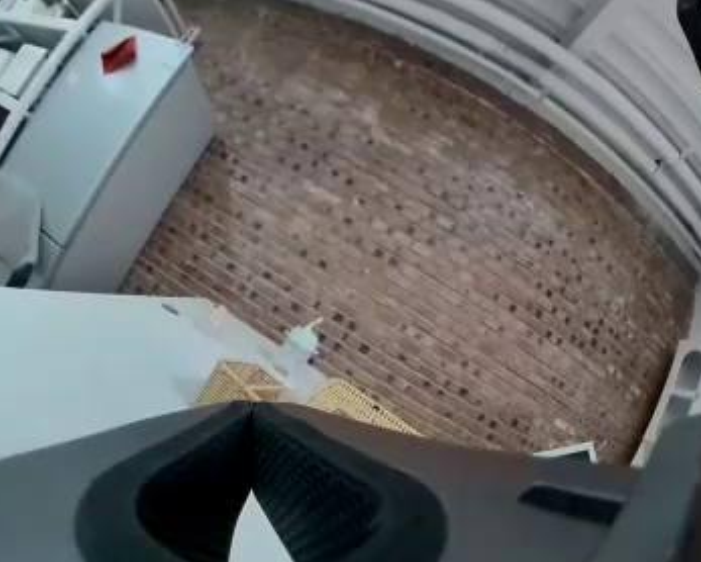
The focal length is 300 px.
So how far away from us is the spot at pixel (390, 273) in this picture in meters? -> 1.49 m
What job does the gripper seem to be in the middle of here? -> No clear task can be made out, as the gripper is just held near a white surface with a few items on it.
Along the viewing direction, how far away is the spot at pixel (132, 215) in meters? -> 1.01 m
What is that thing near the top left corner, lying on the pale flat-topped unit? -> It is a small, flat red item, though exactly what it is isn't clear.
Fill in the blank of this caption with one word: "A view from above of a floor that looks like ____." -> brick
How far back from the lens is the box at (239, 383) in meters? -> 0.40 m
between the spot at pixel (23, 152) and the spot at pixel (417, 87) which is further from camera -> The spot at pixel (417, 87)
